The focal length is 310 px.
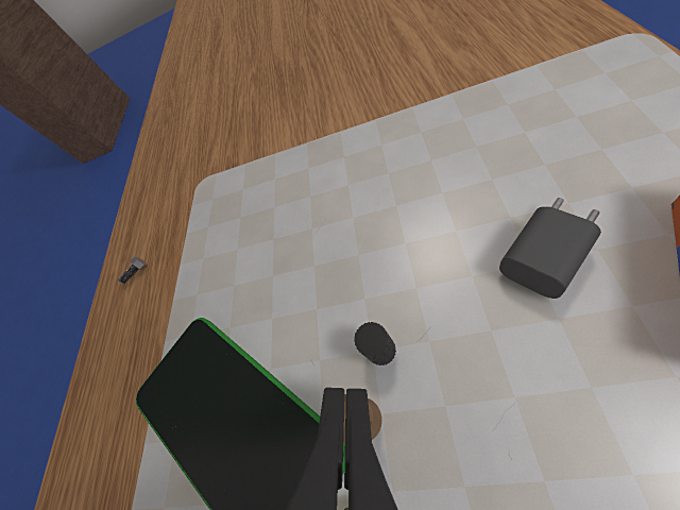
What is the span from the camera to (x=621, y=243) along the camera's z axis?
7.13 inches

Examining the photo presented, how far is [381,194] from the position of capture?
25.3 cm

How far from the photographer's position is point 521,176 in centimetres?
22.2

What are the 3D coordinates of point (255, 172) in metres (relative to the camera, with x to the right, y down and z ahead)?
(-0.087, -0.085, 0.318)

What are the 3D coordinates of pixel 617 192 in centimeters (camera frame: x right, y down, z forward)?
(17.6, -3.9, 19.5)

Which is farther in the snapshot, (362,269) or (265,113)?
(265,113)

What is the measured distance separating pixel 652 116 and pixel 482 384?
0.720 ft

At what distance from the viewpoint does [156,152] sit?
40.3 centimetres

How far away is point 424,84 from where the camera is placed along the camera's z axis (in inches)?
11.92

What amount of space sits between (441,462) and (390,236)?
142 millimetres

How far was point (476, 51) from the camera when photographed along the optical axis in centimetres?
30.2

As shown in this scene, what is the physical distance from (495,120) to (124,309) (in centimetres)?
36.4

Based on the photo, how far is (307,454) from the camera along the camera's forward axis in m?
0.17

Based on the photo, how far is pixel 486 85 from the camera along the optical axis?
0.903 feet

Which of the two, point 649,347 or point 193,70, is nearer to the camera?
point 649,347

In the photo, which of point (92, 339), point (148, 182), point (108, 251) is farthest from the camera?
point (148, 182)

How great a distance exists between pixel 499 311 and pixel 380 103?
23.0 centimetres

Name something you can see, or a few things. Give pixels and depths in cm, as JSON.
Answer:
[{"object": "bolt", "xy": [133, 270], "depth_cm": 29.5}, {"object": "cap", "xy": [375, 343], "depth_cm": 16.8}, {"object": "phone", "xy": [228, 422], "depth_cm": 19.5}, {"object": "charger", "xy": [550, 250], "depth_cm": 16.7}]
